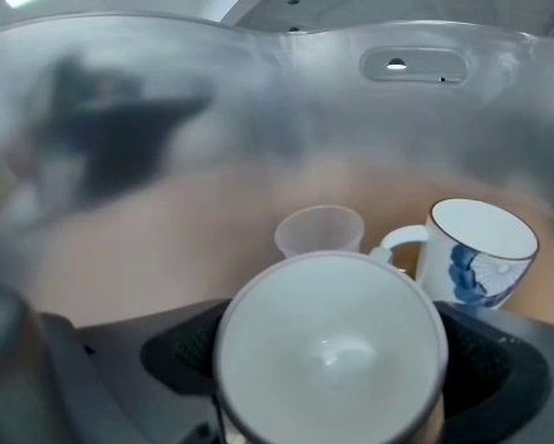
Pixel (325, 345) and pixel (394, 358): which one is nearer to the camera?
A: pixel (394, 358) B: pixel (325, 345)
A
What's the distance to pixel (369, 292) from the camera position?
A: 12.3 cm B: 7.2 cm
B
Work out how far pixel (367, 301) is from the camera's viewpoint.
A: 3.4 cm B: 1.6 cm C: 7.2 cm
C
Guess how far pixel (322, 317) is from the lens.
A: 24.3 cm B: 11.6 cm C: 8.0 cm D: 16.8 cm
C
Need depth of pixel (361, 313) from the camera.
A: 2.8 cm B: 4.5 cm C: 11.8 cm D: 7.3 cm
D
what is distance of pixel (375, 350) to the camera
A: 13.0 cm B: 6.5 cm
B
